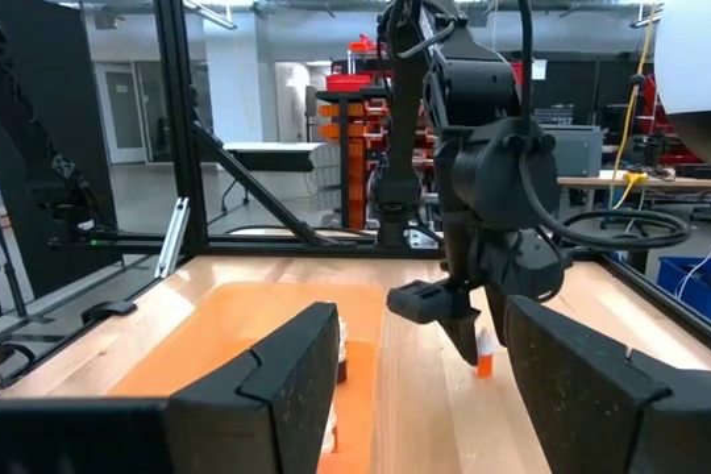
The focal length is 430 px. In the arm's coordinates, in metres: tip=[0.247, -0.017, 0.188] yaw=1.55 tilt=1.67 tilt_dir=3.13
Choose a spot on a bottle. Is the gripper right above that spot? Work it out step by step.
Bottle: pixel (485, 356)
Going straight down, the gripper lands: below the picture
Gap right in the picture ≈ 0.091 m
Gap up in the picture ≈ 0.281 m
Picture right, in the arm's axes = (cos(yaw), sin(yaw)) = (cos(1.55), sin(1.55)) = (0.021, 1.000)
Picture up, in the arm's axes = (-sin(yaw), cos(yaw)) = (-1.000, 0.021)
Move = gap right × picture right + gap up × picture up = 0.091 × (0.021, 1.000) + 0.281 × (-1.000, 0.021) = (-0.279, 0.097) m
New position = tip + move = (0.247, -0.017) + (-0.279, 0.097) = (-0.032, 0.080) m
Length of the move = √((-0.279)² + 0.097²) = 0.295 m
Lined up (within 0.02 m)? 0.295 ≥ 0.02, so no
